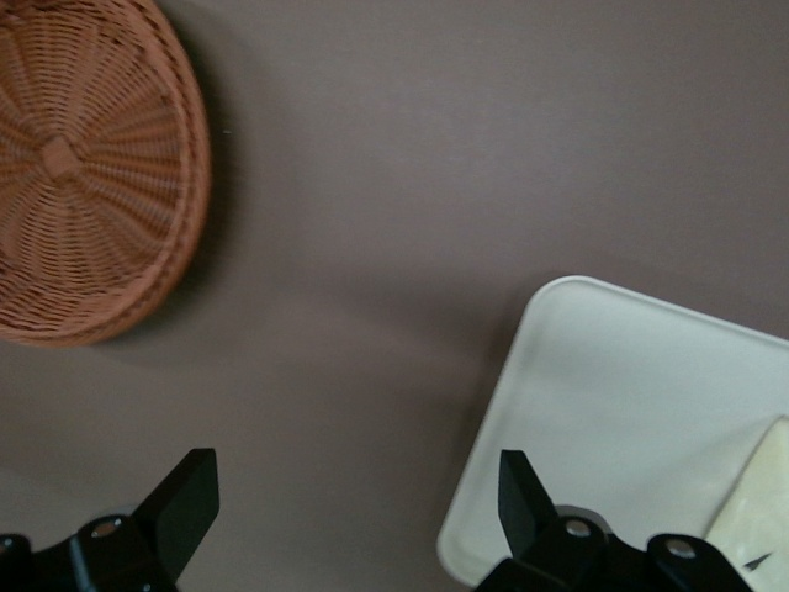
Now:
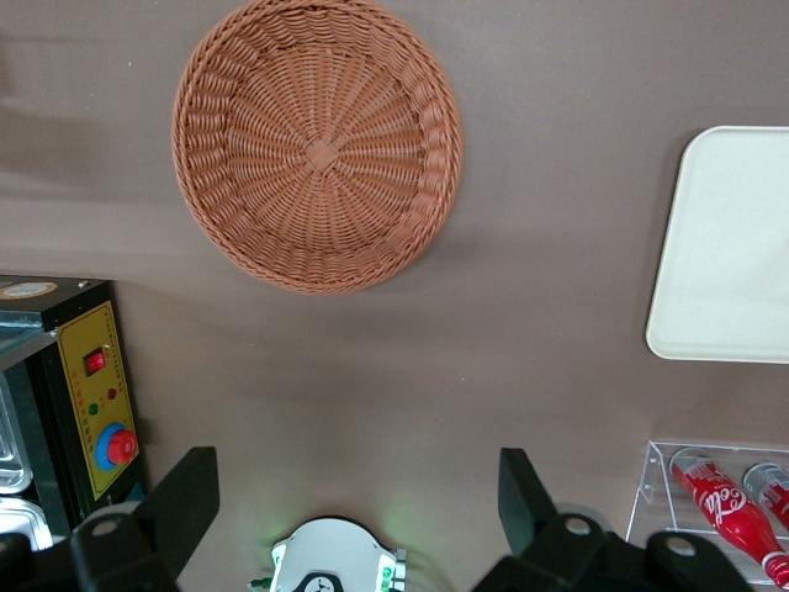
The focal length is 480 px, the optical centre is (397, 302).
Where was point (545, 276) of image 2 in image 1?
[322, 408]
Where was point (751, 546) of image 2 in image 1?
out of view
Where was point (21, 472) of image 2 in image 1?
out of view
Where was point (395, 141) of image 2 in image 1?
[153, 168]
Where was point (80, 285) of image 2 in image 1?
out of view
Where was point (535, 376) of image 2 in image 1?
[288, 538]
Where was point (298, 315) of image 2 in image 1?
[10, 355]
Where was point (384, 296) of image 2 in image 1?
[115, 366]
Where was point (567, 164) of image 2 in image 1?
[374, 266]
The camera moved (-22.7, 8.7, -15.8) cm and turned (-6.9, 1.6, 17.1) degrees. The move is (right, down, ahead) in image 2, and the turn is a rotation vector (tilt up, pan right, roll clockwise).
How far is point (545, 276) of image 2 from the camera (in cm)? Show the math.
Same point in image 1: (322, 408)
Lens distortion: small
With the camera's turn undone = (322, 408) rotated by (6.9, -1.6, -17.1) degrees = (336, 369)
Shift in x = 336 − 545 = -209 px
Pixels from centre = 336 − 397 = -61 px
Depth = (focal length × move right − pixels from centre × move ahead) / shift = (480 × (-22.7) − (-61) × (-15.8)) / (-209) = (-10896 − 963.8) / (-209) = -11859.8 / (-209) = 56.7 cm
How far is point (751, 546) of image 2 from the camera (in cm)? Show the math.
Same point in image 1: out of view, so can't triangulate
Depth ≈ 51.6 cm
